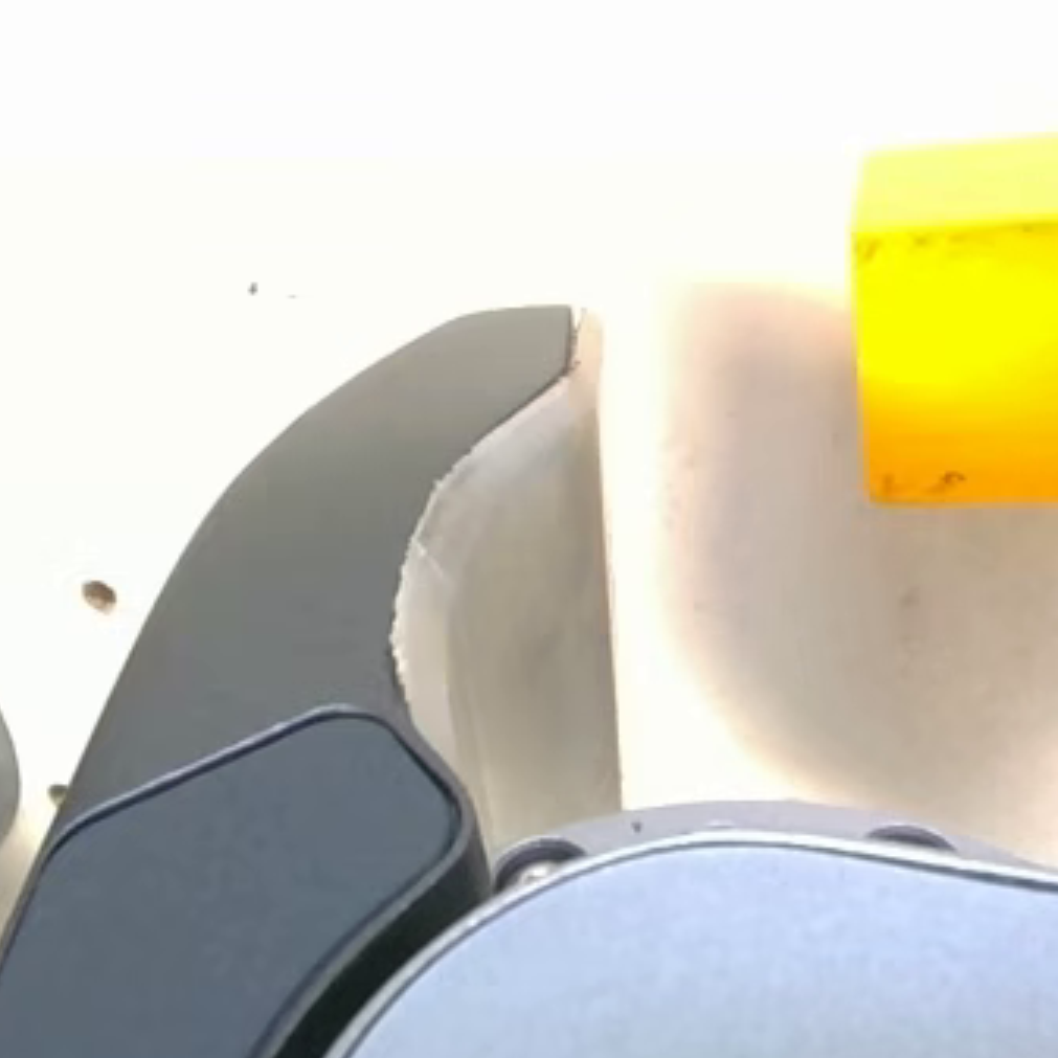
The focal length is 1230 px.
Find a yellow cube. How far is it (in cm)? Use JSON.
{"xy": [1025, 318], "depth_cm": 15.0}
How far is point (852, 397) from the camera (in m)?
0.204
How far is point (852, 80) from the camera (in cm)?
18.0
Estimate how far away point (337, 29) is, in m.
0.197
